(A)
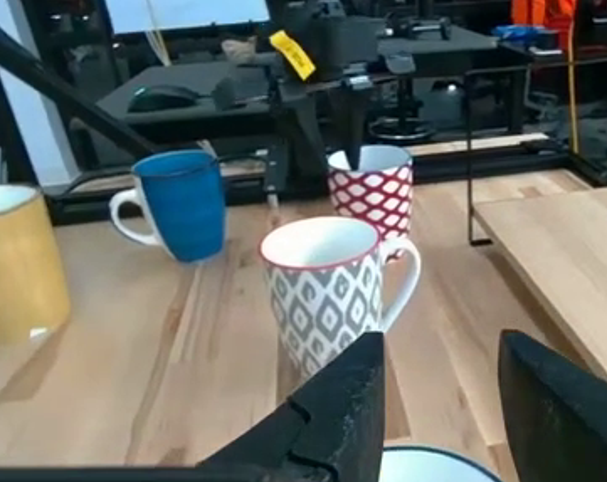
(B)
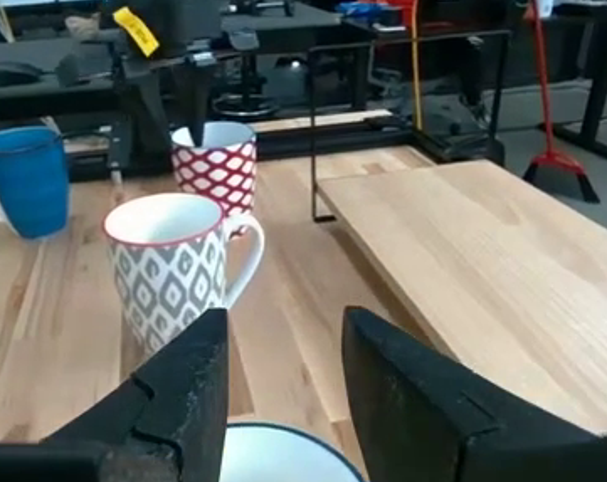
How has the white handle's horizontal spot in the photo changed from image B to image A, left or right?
right
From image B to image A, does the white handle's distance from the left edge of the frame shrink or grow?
grow
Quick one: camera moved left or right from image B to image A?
left
